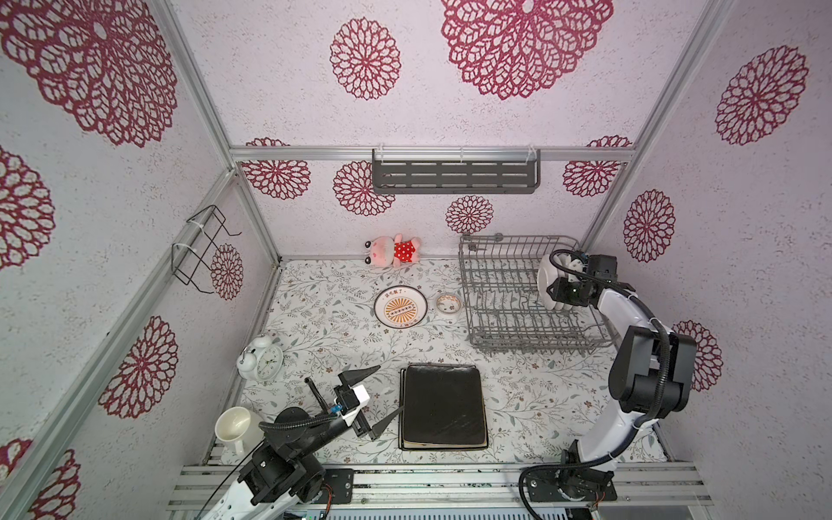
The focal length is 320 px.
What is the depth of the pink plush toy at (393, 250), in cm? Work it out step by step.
Endpoints: (366, 250), (420, 250)
True size: about 19.7 cm
Size in pixels = 420 - 366 = 54 px
Depth = focal length * true size / size in pixels = 320 * 19.7 / 54 = 116.7 cm
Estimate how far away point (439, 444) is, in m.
0.770
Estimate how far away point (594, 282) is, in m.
0.734
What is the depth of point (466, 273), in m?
1.177
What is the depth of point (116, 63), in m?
0.605
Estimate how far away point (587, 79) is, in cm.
81.4
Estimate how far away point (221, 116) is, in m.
0.878
